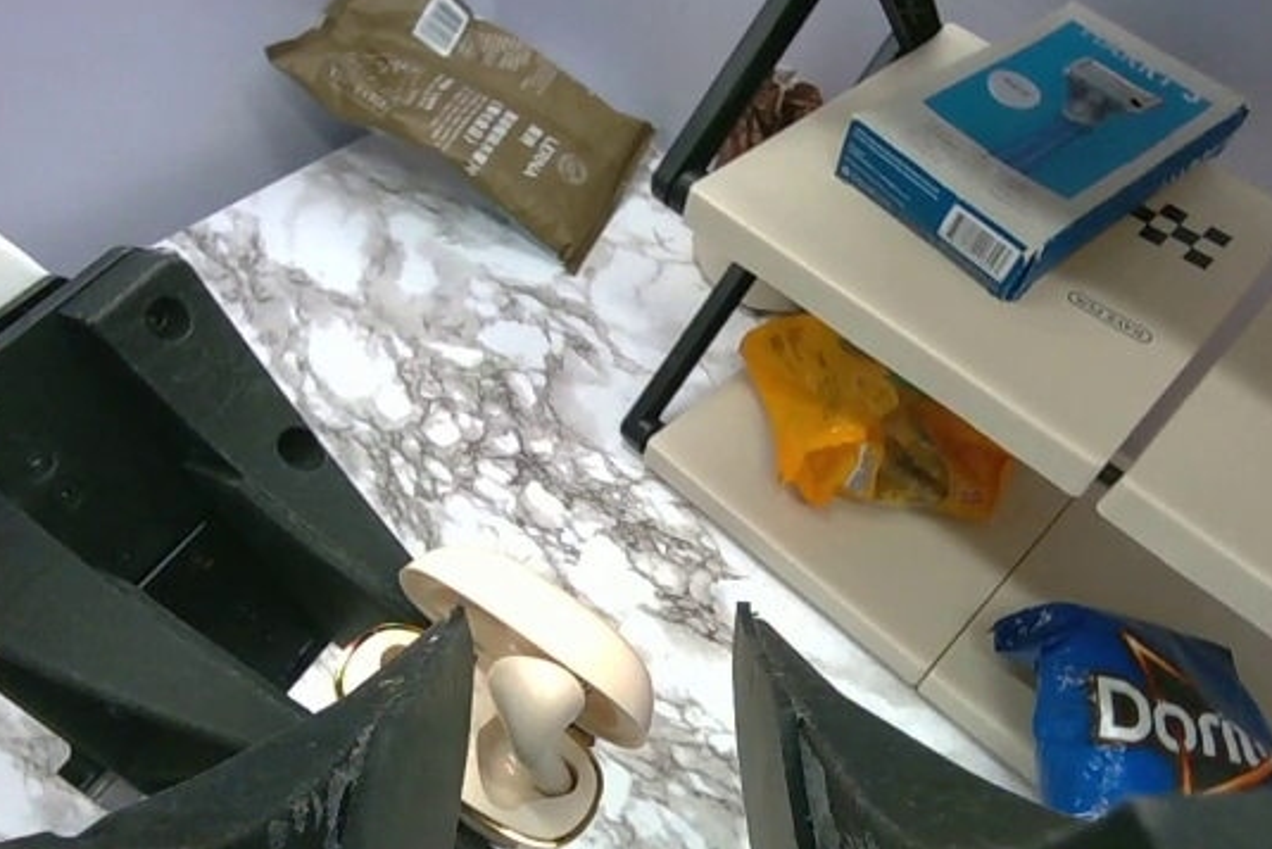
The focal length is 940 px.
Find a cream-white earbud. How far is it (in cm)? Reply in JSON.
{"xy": [540, 700], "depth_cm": 15.4}
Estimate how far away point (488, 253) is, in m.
0.746
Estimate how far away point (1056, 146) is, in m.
0.452
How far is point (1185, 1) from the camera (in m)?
0.518
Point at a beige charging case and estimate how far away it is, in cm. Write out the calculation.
Position in the image: (519, 614)
Edges: (504, 557), (581, 830)
Size in the image = √((581 - 504)² + (830 - 557)²) = 284 px
Real size ≈ 5.1 cm
Distance from the camera = focal length × real size / size in the image = 940 × 5.1 / 284 = 16.9 cm
